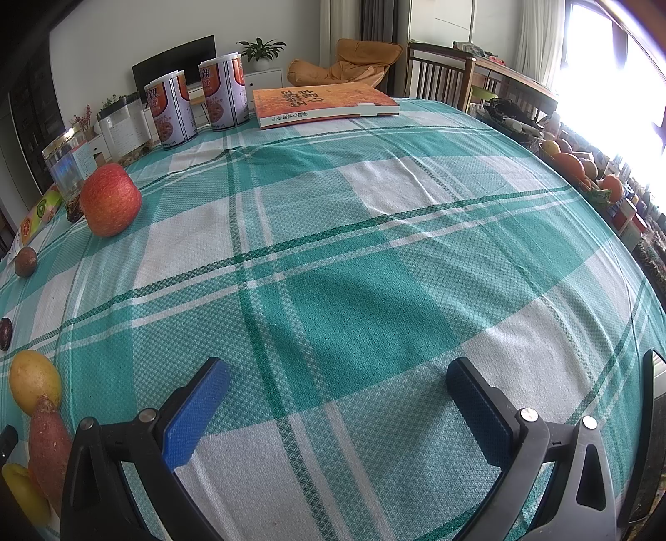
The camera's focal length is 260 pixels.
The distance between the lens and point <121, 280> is 0.138 m.
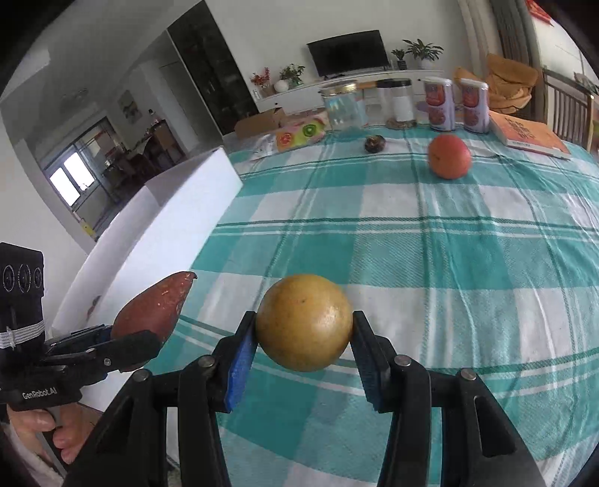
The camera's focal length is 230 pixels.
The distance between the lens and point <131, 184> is 3.627 m.
